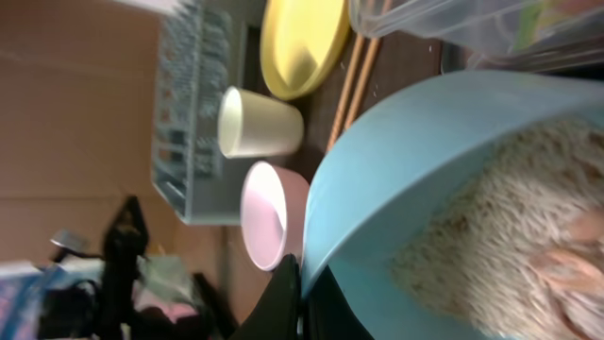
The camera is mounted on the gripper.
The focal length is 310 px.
less depth (the grey dish rack seen at [198, 178] vs the yellow plate seen at [305, 25]) ... The yellow plate.
breadth of the small white cup seen at [260, 124] ... 6.8 cm.
estimated depth of the small white cup seen at [260, 124] ... 32.6 cm.
